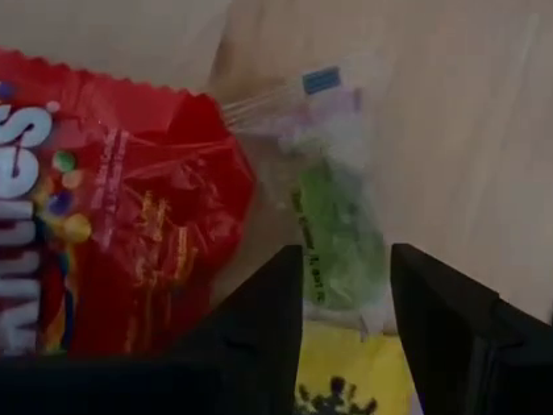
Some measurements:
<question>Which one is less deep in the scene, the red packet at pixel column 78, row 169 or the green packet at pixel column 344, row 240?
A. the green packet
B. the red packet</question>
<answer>B</answer>
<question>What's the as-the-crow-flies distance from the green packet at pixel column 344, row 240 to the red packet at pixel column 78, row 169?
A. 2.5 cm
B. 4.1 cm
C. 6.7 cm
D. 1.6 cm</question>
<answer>C</answer>
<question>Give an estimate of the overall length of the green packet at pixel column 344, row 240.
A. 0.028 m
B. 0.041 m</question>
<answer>B</answer>
